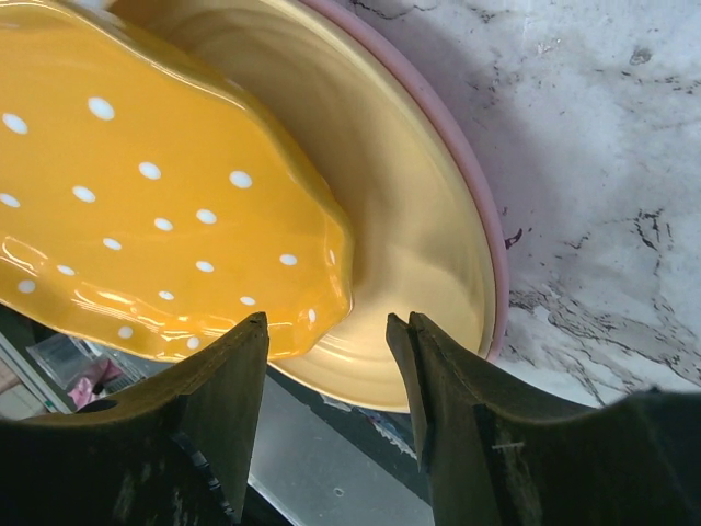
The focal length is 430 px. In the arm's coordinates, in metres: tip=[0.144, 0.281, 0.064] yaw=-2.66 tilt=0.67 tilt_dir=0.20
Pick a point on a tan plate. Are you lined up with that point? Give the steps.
Tan plate: pixel (422, 260)
Going straight down, the gripper lands at: (399, 262)
Error right in the picture ≈ 0.009 m
Error up in the picture ≈ 0.005 m
Picture right, in the arm's axes = (cos(yaw), sin(yaw)) = (cos(-2.66), sin(-2.66)) = (-0.886, -0.463)
Picture up, in the arm's axes = (-sin(yaw), cos(yaw)) = (0.463, -0.886)
Move = error right × picture right + error up × picture up = 0.009 × (-0.886, -0.463) + 0.005 × (0.463, -0.886) = (-0.006, -0.009) m
Goal = tip + move = (0.144, 0.281) + (-0.006, -0.009) = (0.138, 0.272) m
Length of the move = √((-0.006)² + (-0.009)²) = 0.011 m
Lined up (within 0.02 m)? 0.011 < 0.02, so yes
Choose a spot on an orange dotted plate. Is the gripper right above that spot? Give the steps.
Orange dotted plate: pixel (167, 214)
Going straight down, the gripper lands at: (399, 262)
Error right in the picture ≈ -0.083 m
Error up in the picture ≈ 0.016 m
Picture right, in the arm's axes = (cos(yaw), sin(yaw)) = (cos(-2.66), sin(-2.66)) = (-0.886, -0.463)
Picture up, in the arm's axes = (-sin(yaw), cos(yaw)) = (0.463, -0.886)
Move = error right × picture right + error up × picture up = -0.083 × (-0.886, -0.463) + 0.016 × (0.463, -0.886) = (0.081, 0.024) m
Goal = tip + move = (0.144, 0.281) + (0.081, 0.024) = (0.225, 0.305) m
Length of the move = √(0.081² + 0.024²) = 0.084 m
Lined up (within 0.02 m)? 0.084 ≥ 0.02, so no
